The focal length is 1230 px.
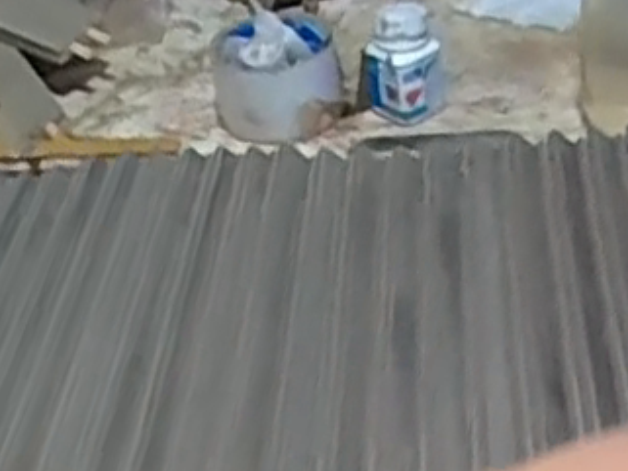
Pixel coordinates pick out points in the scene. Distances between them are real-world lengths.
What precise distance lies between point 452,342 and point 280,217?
133 mm

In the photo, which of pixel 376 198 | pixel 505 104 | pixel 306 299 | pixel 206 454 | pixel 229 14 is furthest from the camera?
pixel 229 14

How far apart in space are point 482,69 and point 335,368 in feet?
1.24

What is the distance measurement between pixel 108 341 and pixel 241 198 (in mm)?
122

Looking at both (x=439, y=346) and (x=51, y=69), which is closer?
(x=439, y=346)

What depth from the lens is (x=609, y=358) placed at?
1.747ft

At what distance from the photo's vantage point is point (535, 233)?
59.8 centimetres

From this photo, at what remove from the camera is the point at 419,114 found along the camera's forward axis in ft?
2.72

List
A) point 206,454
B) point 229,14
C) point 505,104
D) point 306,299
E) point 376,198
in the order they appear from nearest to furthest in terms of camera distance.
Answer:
1. point 206,454
2. point 306,299
3. point 376,198
4. point 505,104
5. point 229,14

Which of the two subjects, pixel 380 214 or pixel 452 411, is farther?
pixel 380 214

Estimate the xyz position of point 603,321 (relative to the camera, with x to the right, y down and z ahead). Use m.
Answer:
(0.131, 0.039, 0.552)

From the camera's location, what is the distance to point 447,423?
0.53 m

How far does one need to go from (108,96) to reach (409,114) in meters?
0.25

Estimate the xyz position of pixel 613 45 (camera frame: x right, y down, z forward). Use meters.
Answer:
(0.186, -0.118, 0.760)

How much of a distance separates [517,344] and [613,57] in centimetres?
29.4

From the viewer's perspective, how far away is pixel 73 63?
3.023ft

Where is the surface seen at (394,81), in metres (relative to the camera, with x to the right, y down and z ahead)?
(0.053, -0.102, 0.814)

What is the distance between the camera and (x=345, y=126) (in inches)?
33.21

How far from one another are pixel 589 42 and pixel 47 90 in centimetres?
39.9

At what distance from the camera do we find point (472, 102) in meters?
0.83

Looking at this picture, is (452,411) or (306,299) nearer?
(452,411)

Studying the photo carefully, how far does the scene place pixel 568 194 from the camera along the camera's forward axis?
24.12 inches

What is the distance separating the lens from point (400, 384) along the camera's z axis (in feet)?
1.83
